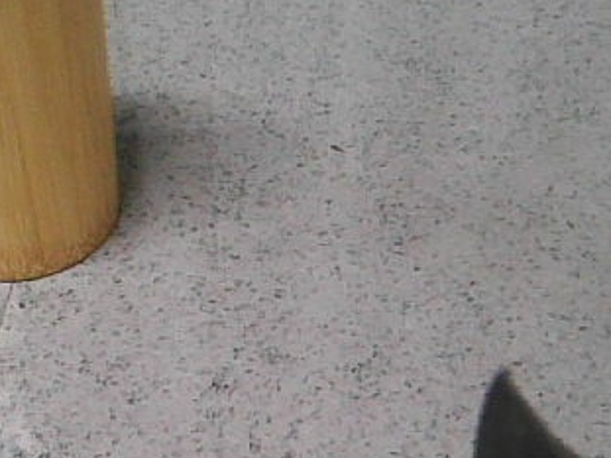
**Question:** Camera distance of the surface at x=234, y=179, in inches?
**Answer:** About 16.0 in.

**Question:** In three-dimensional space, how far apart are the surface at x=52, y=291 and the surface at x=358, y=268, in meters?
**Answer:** About 0.117 m.

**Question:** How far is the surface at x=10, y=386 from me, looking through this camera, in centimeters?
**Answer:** About 32.8 cm.

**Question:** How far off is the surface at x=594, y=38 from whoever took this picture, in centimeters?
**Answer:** About 49.1 cm.

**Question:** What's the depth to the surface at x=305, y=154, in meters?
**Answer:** About 0.422 m.

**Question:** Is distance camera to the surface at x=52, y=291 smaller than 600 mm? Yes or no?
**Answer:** Yes.

